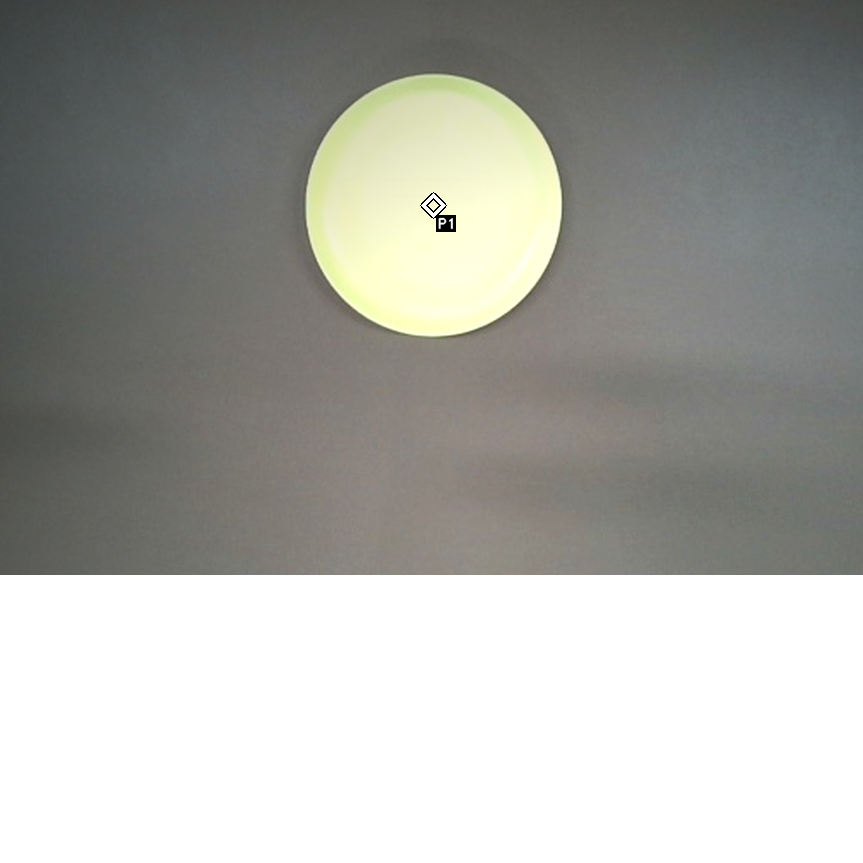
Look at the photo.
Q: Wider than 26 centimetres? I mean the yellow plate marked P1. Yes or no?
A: no
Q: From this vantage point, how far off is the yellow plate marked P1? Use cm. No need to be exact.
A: 49
